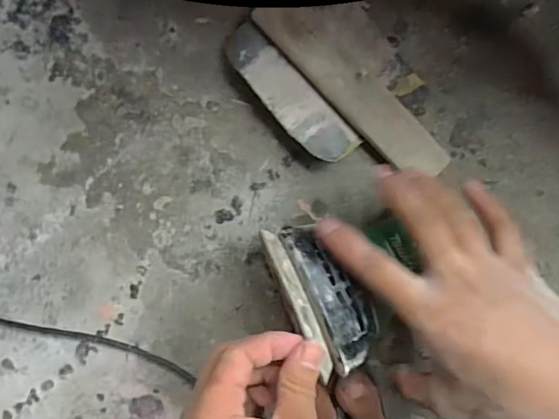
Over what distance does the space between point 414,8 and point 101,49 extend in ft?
0.900

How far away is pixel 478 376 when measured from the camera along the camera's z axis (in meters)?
0.242

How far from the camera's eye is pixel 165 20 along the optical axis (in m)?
0.400

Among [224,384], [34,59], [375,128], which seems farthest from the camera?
[34,59]

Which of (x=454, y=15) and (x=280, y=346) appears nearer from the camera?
(x=280, y=346)

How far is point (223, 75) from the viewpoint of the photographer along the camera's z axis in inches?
15.78

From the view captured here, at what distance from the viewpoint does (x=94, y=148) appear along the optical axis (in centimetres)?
41.2

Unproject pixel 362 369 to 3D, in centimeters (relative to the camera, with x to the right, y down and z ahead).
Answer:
(6.9, 13.2, 37.7)

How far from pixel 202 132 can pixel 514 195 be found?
27.2cm

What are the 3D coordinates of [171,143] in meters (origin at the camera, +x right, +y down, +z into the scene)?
(-0.096, -0.059, 0.407)

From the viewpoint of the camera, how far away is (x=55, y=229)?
0.423 metres

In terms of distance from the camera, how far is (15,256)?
0.428 meters

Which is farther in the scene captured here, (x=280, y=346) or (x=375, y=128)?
(x=375, y=128)

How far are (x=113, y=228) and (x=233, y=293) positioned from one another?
125mm

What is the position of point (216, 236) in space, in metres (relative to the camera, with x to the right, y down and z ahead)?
(-0.057, 0.024, 0.410)

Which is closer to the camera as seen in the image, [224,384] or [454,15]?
[224,384]

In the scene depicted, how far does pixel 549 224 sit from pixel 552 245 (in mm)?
17

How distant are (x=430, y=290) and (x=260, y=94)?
205 millimetres

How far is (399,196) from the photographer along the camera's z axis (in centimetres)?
28.7

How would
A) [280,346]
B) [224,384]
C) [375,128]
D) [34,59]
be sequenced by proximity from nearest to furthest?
[224,384], [280,346], [375,128], [34,59]

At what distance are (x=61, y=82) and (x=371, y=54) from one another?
273 millimetres

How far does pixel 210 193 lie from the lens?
0.407 metres

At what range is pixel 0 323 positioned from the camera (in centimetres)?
43.5
